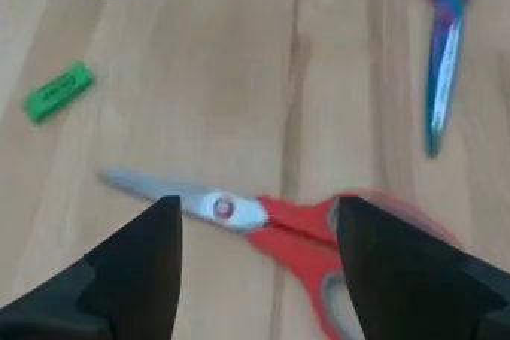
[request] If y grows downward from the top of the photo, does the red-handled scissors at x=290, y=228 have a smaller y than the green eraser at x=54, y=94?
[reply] No
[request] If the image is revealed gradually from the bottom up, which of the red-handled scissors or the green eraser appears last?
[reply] The green eraser
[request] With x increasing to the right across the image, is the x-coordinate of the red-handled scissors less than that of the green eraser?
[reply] No
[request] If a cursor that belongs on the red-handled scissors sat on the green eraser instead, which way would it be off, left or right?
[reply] Left
